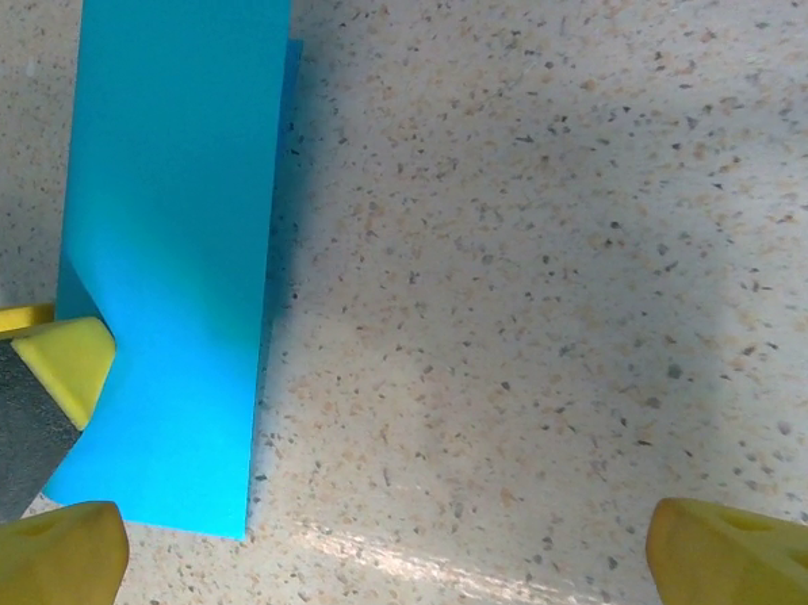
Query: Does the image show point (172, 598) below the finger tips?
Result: Yes.
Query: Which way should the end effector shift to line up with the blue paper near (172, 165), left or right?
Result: I'm going with left.
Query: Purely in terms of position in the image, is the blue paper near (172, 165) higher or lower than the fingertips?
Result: In the image, the blue paper near (172, 165) appears higher than the fingertips.
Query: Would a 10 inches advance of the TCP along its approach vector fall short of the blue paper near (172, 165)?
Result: no
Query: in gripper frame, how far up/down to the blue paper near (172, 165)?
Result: Move 1.7 inches up.
